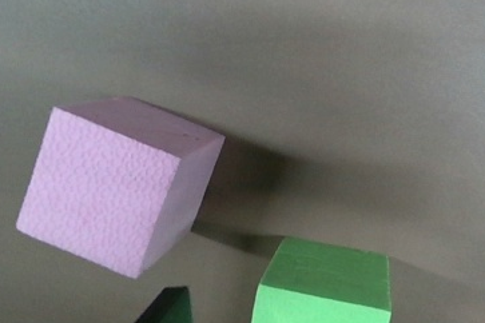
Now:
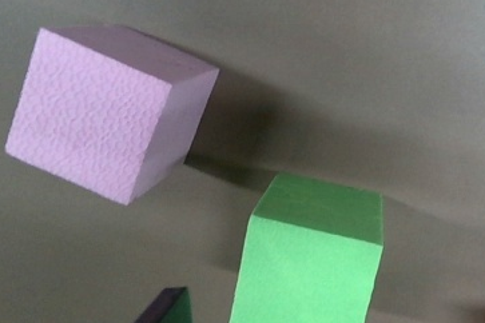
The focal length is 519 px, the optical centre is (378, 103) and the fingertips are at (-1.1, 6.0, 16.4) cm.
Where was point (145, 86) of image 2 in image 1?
[154, 161]
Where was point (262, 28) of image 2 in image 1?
[266, 95]
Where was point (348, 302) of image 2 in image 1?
out of view
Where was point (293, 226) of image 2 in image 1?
[301, 294]
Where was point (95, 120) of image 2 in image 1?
[105, 195]
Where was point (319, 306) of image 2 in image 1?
out of view
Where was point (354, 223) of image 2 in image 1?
[362, 288]
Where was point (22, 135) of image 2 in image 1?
[33, 212]
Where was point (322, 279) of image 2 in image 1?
out of view
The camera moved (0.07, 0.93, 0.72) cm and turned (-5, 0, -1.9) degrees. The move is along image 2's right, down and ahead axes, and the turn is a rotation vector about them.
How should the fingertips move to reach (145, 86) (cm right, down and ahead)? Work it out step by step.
Same point in image 1: (154, 161)
Lens distortion: small
Corrected for the turn = (154, 161) rotated by (5, 0, 1.9) degrees = (154, 108)
Shift in y = 108 - 86 = 22 px
Pixels from centre = 108 - 103 = 5 px
Depth = (focal length * move down - pixels from centre * move ahead) / shift = (519 * 0.93 - 5 * 0.72) / 22 = (482.67 - 3.6) / 22 = 479.07 / 22 = 21.8 cm
Right of the camera = (x - centre x) * depth / focal length = (145 - 378) * 21.8 / 519 = -9.8 cm
Down from the camera = (y - centre y) * depth / focal length = (86 - 103) * 21.8 / 519 = -0.7 cm
From the fingertips = (right, down, depth) - fingertips = (-9.8, -0.7, 21.8) - (-1.1, 6.0, 16.4) = (-8.7, -6.7, 5.4) cm
Between the fingers? no
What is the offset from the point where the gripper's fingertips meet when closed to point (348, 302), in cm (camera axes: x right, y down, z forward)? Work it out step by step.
Same point in image 1: out of view, so can't triangulate
Depth ≈ 23.4 cm
Right of the camera = (x - centre x) * depth / focal length = (348 - 378) * 23.4 / 519 = -1.4 cm
Down from the camera = (y - centre y) * depth / focal length = (302 - 103) * 23.4 / 519 = 9.0 cm
From the fingertips = (right, down, depth) - fingertips = (-1.4, 9.0, 23.4) - (-1.1, 6.0, 16.4) = (-0.3, 3.0, 7.0) cm
Between the fingers? no
